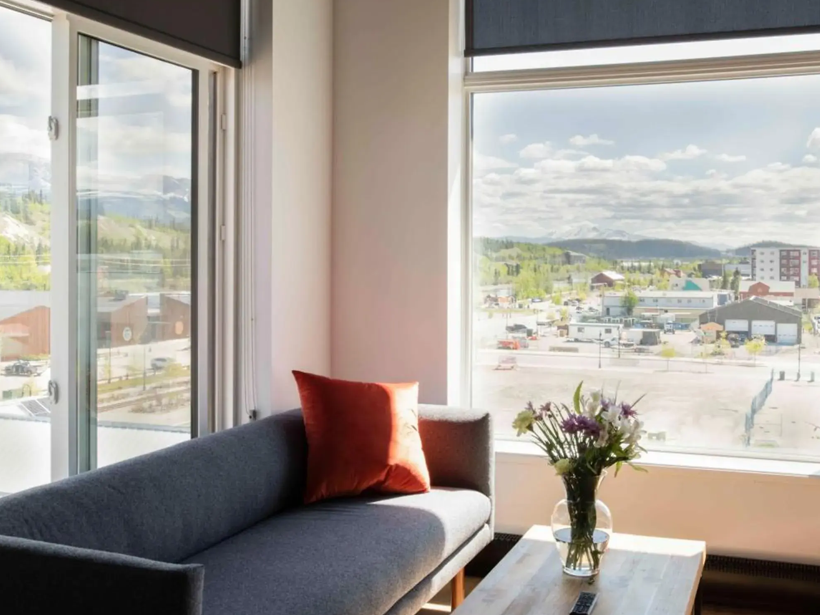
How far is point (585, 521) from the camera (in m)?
2.521
